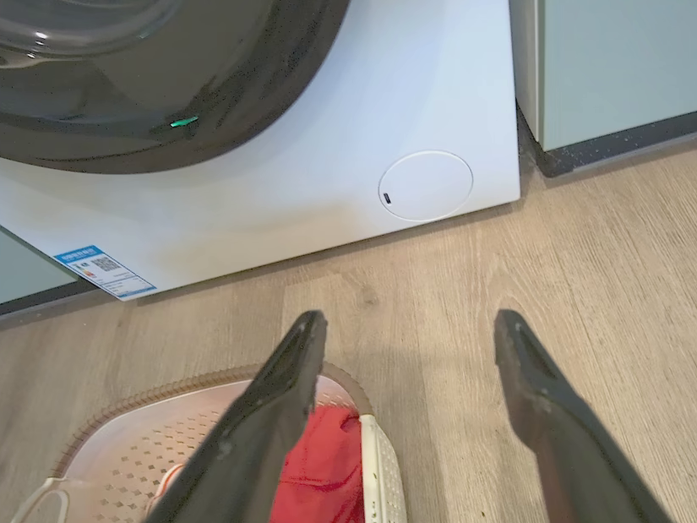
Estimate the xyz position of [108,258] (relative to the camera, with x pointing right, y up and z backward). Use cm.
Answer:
(-31.1, 0.4, -58.2)

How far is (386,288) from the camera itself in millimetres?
539

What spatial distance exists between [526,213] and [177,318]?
51.8cm

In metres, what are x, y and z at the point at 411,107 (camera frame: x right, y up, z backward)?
(0.060, 0.147, -0.391)

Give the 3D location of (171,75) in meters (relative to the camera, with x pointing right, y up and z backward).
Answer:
(-0.140, 0.148, -0.345)

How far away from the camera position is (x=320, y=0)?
0.915 ft

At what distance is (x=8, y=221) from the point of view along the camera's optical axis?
52.0cm

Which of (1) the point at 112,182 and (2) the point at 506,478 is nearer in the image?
(2) the point at 506,478

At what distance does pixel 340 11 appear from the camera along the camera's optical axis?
0.932 feet

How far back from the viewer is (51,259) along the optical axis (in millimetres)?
603

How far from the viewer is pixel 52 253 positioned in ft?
1.880

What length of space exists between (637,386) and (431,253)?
274 millimetres

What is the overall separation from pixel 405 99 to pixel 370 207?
152 millimetres

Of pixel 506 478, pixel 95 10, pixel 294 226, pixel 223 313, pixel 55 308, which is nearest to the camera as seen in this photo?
pixel 95 10

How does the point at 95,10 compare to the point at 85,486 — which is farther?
the point at 85,486

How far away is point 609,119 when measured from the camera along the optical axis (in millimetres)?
425

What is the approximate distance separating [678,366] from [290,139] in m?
0.440

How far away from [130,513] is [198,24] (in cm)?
43.1

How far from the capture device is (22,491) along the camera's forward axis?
1.925ft

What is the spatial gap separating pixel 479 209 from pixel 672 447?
339 millimetres

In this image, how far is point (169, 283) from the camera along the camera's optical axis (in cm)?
63.1

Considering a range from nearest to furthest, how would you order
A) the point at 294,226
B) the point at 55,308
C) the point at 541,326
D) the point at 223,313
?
the point at 541,326, the point at 294,226, the point at 223,313, the point at 55,308

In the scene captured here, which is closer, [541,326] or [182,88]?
[182,88]
